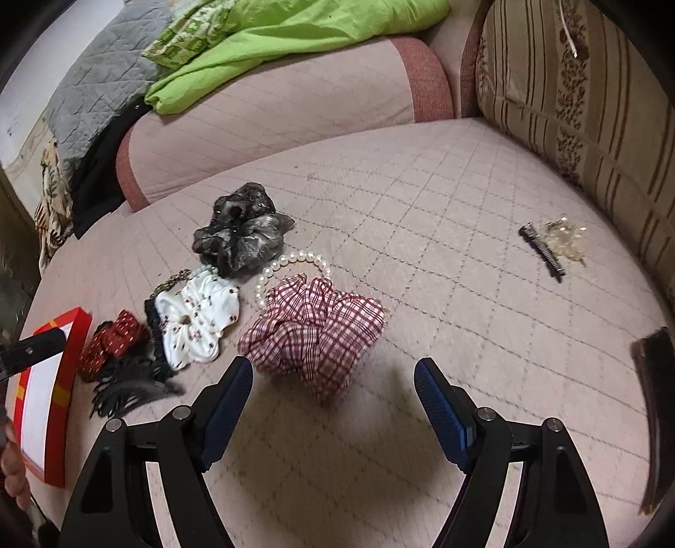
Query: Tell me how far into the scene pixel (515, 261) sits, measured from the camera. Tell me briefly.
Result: It's roughly 0.178 meters from the lens.
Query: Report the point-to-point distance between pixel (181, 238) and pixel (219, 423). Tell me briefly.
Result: Somewhere around 0.313 meters.
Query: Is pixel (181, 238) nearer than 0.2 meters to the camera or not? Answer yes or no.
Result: No.
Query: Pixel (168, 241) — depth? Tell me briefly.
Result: 0.313 meters.
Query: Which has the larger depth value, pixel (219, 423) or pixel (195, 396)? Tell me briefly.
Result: Pixel (195, 396) is further away.
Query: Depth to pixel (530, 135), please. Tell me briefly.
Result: I'd say 0.273 meters.
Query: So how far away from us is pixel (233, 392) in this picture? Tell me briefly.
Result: Looks like 0.086 meters.
